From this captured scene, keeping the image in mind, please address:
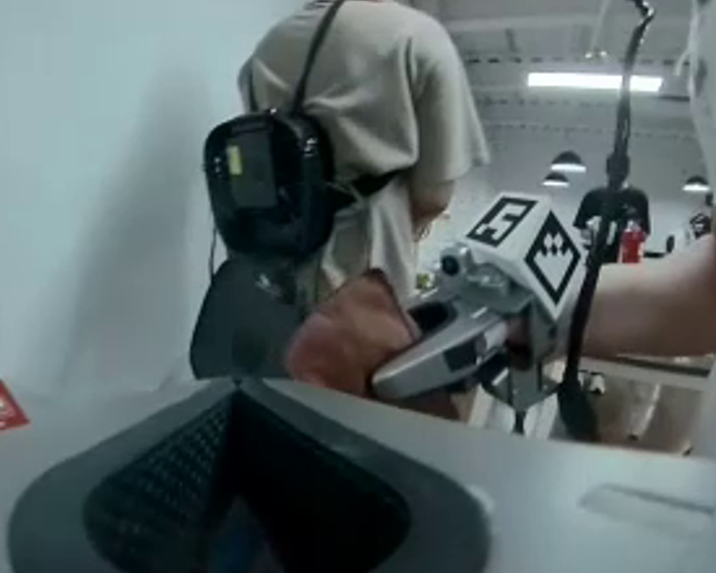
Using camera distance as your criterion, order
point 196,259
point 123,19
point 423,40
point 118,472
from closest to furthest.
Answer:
point 118,472 < point 423,40 < point 123,19 < point 196,259

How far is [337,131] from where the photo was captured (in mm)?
568

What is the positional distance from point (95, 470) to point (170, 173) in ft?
3.658

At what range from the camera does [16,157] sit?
0.593 meters

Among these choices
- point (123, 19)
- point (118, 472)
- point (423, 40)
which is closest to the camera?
point (118, 472)

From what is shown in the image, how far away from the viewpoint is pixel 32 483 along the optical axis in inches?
2.08

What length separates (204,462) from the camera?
0.306 feet

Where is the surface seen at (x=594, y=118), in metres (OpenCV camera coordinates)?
(2.809, -1.764, 4.137)

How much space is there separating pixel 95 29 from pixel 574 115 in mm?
4932

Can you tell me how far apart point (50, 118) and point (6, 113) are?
0.346 ft

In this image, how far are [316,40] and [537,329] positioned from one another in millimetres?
538

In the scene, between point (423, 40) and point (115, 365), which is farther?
point (115, 365)

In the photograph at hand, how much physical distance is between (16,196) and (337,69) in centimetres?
71.3

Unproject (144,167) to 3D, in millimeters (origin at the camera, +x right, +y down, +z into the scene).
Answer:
(-568, -308, 915)

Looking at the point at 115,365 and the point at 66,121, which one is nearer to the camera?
the point at 66,121

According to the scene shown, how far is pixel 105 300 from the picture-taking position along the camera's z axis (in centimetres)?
87.9

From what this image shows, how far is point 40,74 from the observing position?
586 mm

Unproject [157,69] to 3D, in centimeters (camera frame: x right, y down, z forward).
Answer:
(-53.9, -59.6, 87.5)

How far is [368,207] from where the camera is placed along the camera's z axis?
58.9 centimetres

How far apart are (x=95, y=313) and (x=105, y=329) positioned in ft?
0.189

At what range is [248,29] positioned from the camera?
1186 mm

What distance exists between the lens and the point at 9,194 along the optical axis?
596 mm
